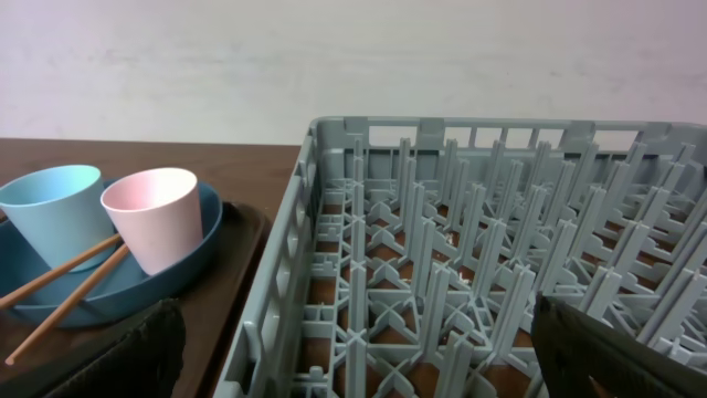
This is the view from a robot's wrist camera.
how far is the pink cup @ (168, 236) away from the gripper tips
(in millimetres)
Answer: 255 mm
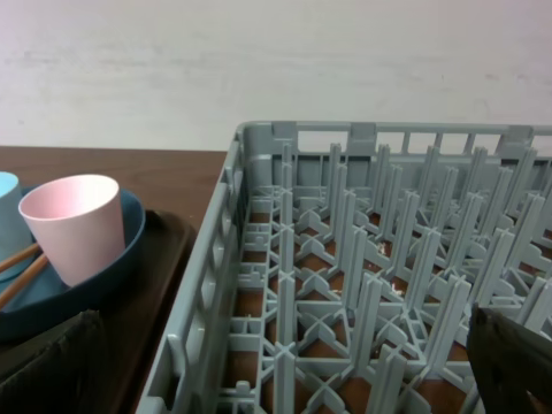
how far is the pink cup @ (70, 219) away from the gripper tips
(in millimetres)
Answer: 245 mm
